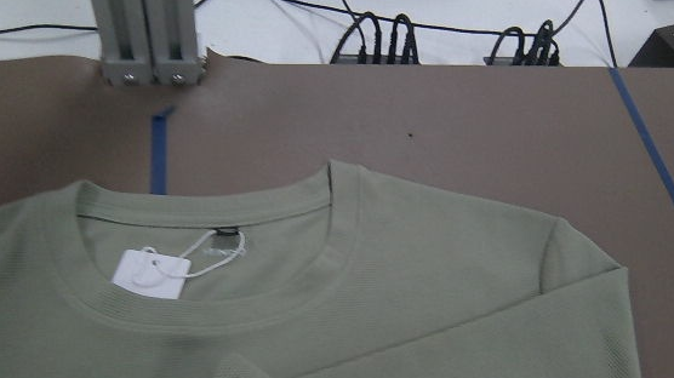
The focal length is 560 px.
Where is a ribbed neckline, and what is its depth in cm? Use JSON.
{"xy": [335, 185], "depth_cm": 39.9}
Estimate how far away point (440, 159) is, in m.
0.434
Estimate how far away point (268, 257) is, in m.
0.365
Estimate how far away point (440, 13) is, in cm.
69.2
